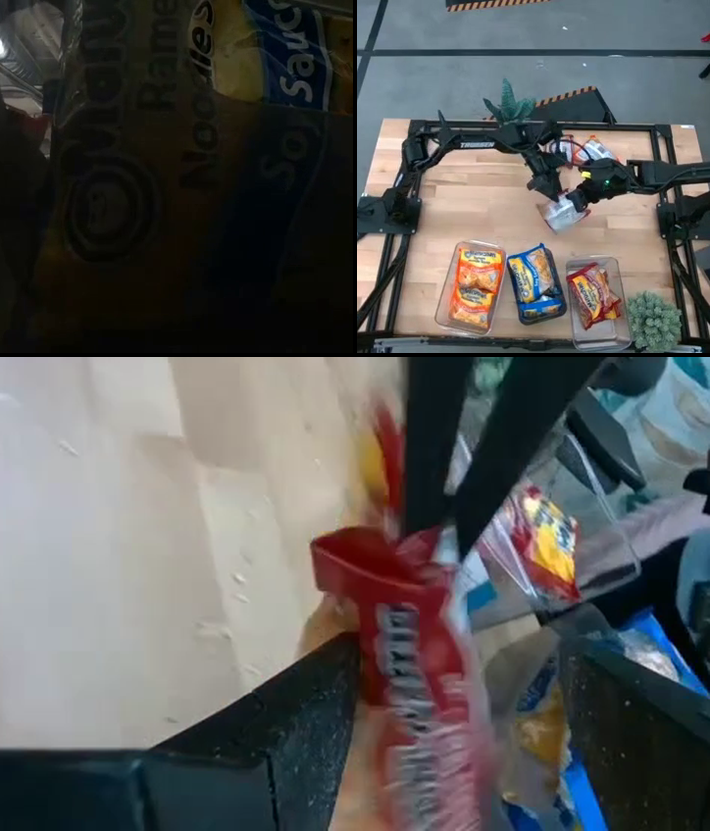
How far would the fingers have to move in a straight line to touch the packet at (x=411, y=684)?
Distance is 1.6 centimetres.
